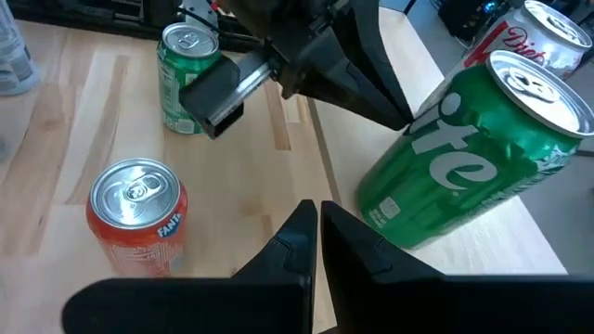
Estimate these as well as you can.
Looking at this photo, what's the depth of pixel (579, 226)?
roughly 1925 mm
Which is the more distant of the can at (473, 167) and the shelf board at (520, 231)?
the shelf board
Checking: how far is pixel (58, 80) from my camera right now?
roughly 373 mm
